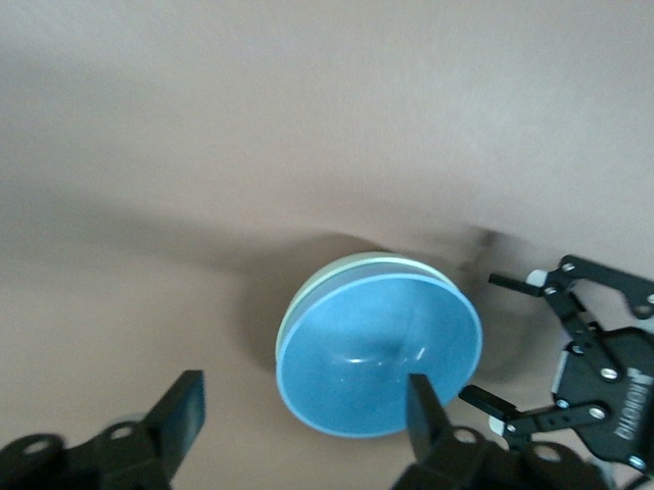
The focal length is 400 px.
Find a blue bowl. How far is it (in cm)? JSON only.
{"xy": [384, 321], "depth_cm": 30.1}
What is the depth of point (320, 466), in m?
0.365
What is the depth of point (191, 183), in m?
0.264
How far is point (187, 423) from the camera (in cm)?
13.7
